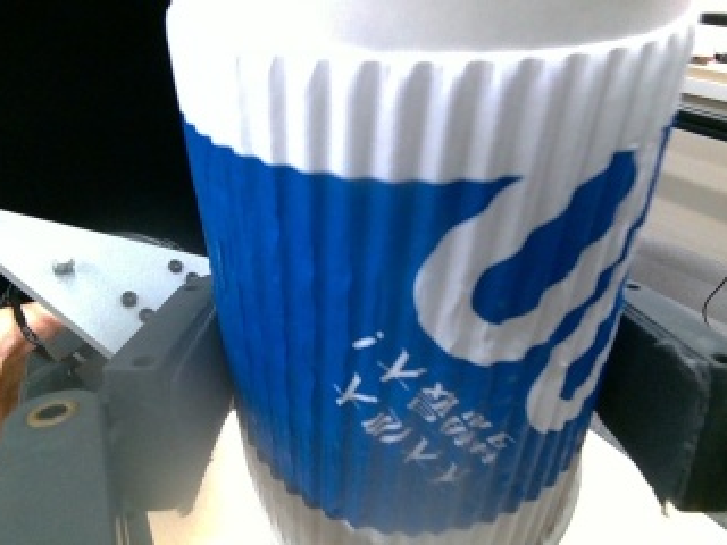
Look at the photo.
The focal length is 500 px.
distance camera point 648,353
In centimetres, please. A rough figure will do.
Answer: That's 8 cm.
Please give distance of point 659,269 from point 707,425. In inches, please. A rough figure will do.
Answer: It comes to 70 in.
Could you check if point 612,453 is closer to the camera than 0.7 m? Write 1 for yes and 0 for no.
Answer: 1
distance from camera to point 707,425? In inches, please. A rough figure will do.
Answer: It's about 3 in away.
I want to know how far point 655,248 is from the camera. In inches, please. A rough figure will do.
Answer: 62 in, roughly.
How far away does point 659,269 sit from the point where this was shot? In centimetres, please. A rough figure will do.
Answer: Roughly 159 cm from the viewpoint.
